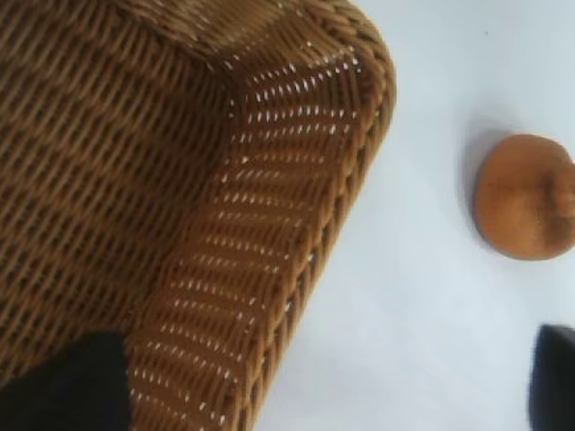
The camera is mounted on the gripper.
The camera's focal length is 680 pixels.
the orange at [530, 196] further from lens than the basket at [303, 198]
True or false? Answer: true
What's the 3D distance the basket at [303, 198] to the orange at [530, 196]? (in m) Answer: roughly 0.199 metres
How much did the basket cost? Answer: Can't tell from the photo.
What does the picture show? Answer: A brown woven basket sits on a white surface beside a round orange-brown object, with dark blurry gripper tips at the bottom corners.
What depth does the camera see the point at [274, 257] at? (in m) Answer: roughly 0.292 metres
